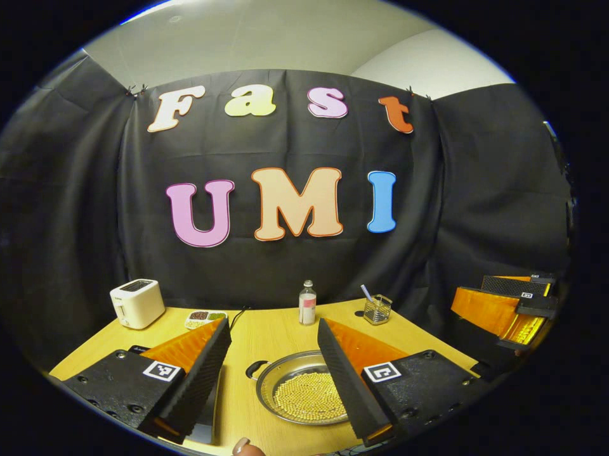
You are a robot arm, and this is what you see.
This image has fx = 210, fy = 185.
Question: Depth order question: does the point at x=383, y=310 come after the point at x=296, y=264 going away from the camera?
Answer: no

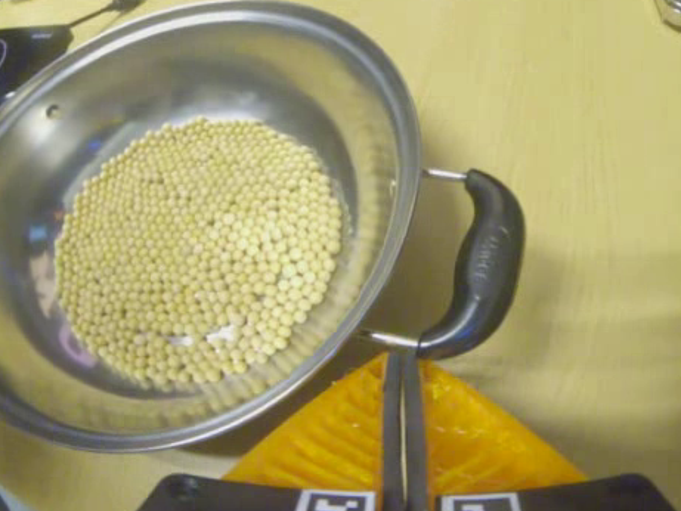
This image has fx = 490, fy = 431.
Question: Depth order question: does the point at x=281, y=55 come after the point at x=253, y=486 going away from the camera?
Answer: yes

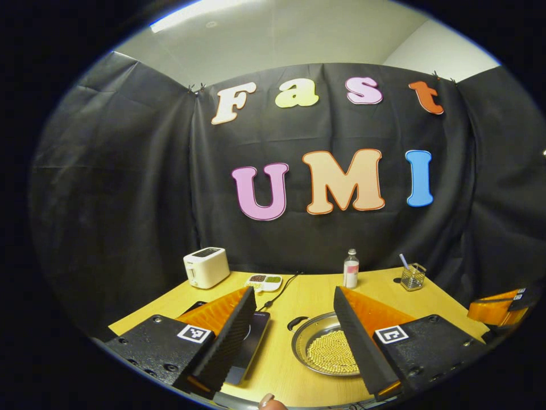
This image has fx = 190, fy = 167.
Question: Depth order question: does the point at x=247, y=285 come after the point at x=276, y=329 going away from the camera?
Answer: yes

